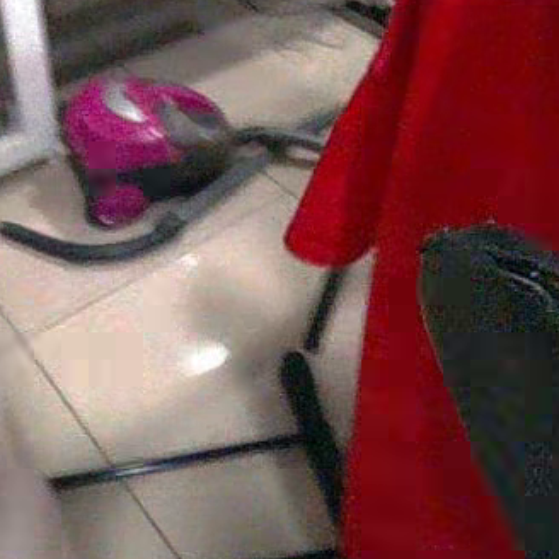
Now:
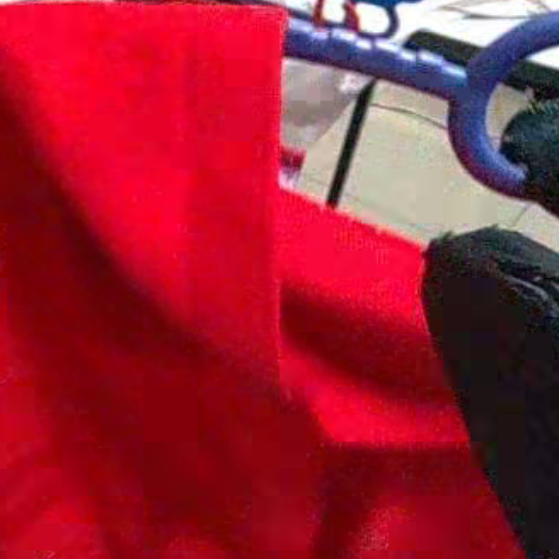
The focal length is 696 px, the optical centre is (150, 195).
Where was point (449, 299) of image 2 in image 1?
on the gripper
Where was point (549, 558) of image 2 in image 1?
on the gripper
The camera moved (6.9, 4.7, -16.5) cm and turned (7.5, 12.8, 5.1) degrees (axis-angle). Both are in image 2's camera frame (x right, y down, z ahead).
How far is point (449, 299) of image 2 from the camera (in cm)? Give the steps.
Match in image 1: it moves with the camera, so can't triangulate
Depth ≈ 9.2 cm
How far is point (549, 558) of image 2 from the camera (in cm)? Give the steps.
Match in image 1: it moves with the camera, so can't triangulate
Depth ≈ 7.1 cm
